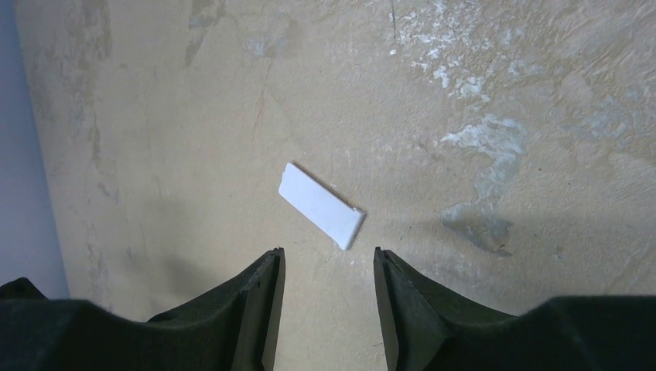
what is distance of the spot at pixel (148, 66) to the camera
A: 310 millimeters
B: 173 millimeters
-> A
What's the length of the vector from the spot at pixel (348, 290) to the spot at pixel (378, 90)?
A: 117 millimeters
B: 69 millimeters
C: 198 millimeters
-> A
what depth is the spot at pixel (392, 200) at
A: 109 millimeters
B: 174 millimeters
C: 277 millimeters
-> B
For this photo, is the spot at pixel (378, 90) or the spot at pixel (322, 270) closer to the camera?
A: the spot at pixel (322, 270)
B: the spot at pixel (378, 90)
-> B
